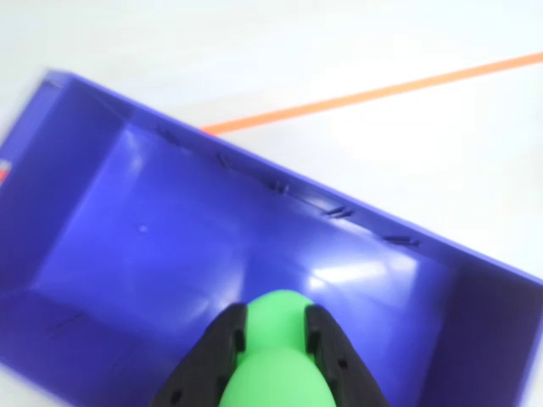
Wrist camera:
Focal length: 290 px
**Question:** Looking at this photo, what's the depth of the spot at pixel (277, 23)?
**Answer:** 24.8 cm

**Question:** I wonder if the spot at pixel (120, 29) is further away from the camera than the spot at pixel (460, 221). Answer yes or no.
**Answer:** Yes

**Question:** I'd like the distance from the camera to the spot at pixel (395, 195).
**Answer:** 20.9 cm

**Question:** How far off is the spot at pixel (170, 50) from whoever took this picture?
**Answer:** 24.3 cm

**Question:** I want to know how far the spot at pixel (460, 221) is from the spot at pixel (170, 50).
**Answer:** 25.5 cm

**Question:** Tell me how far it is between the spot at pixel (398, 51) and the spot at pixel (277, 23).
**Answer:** 10.3 cm

